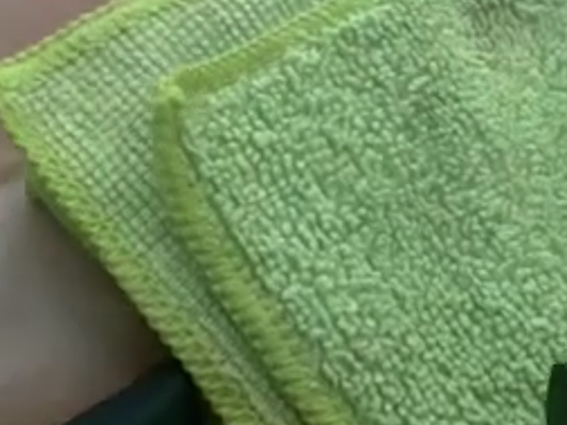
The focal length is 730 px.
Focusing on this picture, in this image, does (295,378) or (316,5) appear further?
(316,5)

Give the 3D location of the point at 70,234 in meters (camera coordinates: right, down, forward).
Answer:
(-0.028, 0.003, 0.098)

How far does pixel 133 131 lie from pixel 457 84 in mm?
53

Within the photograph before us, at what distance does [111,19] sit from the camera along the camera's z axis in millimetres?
104

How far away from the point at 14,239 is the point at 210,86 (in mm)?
33

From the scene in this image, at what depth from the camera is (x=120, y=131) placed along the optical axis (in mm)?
98

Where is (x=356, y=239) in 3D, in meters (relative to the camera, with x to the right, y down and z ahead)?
(0.010, 0.004, 0.104)

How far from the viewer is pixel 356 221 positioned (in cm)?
10.4

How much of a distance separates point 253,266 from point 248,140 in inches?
0.70

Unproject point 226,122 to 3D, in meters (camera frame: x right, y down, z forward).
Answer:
(-0.008, -0.012, 0.101)

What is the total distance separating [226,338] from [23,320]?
0.084ft

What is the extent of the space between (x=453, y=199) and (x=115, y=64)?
53 mm

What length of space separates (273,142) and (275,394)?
0.04m

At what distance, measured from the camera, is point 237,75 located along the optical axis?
104 mm

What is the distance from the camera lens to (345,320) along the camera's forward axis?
0.10m

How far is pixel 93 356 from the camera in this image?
94 millimetres

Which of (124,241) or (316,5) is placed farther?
(316,5)

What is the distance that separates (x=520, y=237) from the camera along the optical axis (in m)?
0.12

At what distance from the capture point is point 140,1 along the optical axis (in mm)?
106

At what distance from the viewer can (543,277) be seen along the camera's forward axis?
0.373 feet
